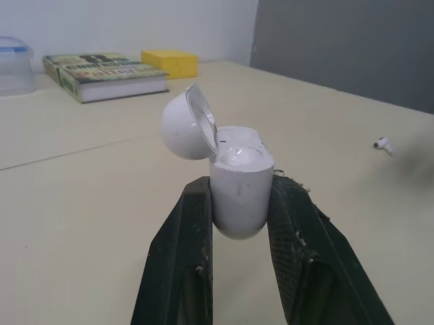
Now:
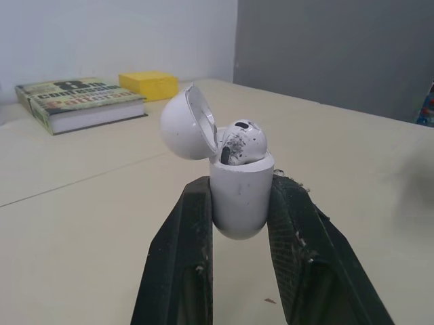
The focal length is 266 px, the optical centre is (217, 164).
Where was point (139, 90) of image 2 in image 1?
[161, 67]
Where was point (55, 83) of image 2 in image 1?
[80, 56]
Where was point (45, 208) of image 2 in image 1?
[83, 165]
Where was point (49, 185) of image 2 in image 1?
[83, 146]
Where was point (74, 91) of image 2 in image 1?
[99, 64]
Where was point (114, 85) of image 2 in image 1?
[136, 61]
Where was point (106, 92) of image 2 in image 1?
[130, 67]
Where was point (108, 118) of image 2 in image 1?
[133, 91]
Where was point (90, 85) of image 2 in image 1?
[114, 60]
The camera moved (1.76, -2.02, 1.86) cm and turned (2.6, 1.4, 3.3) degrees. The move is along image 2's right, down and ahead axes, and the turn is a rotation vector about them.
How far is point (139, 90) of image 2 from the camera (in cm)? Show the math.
Same point in image 1: (161, 67)
Lens distortion: small
Without the rotation = (161, 67) rotated by (-2.6, -1.4, -3.3) degrees = (150, 83)
Parallax in x = 150 - 139 = 11 px
Pixels from centre = 150 - 217 = -67 px
Depth = (focal length × move right - pixels from centre × move ahead) / parallax = (266 × 1.76 - (-67) × 1.86) / 11 = (468.16 - (-124.62)) / 11 = 592.78 / 11 = 53.9 cm
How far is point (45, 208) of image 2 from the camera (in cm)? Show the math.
Same point in image 1: (83, 165)
Lens distortion: small
Without the rotation = (83, 165) rotated by (-2.6, -1.4, -3.3) degrees = (75, 185)
Parallax in x = 75 - 45 = 30 px
Pixels from centre = 75 - 217 = -142 px
Depth = (focal length × move right - pixels from centre × move ahead) / parallax = (266 × 1.76 - (-142) × 1.86) / 30 = (468.16 - (-264.12)) / 30 = 732.28 / 30 = 24.4 cm
